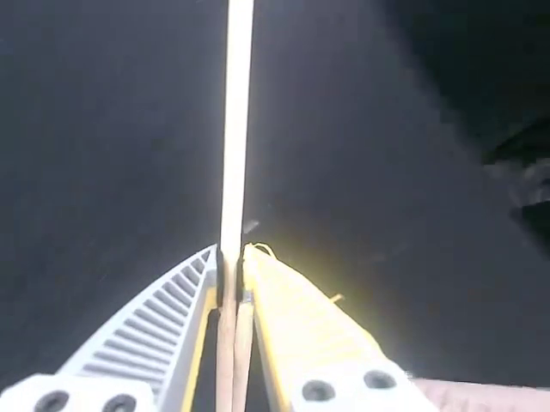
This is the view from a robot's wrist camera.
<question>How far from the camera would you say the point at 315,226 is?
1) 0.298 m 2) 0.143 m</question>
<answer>1</answer>
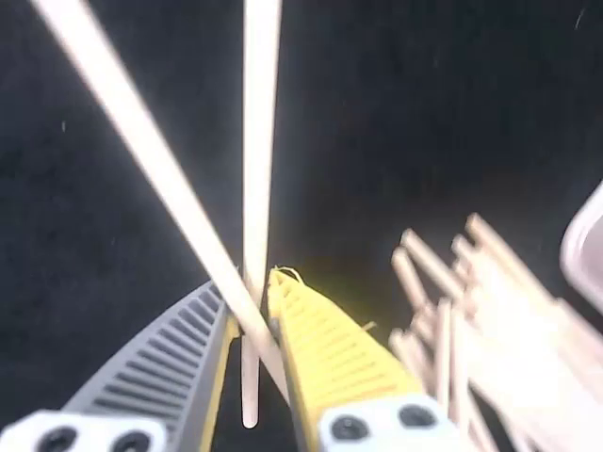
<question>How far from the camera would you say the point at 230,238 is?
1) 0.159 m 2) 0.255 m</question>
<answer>1</answer>
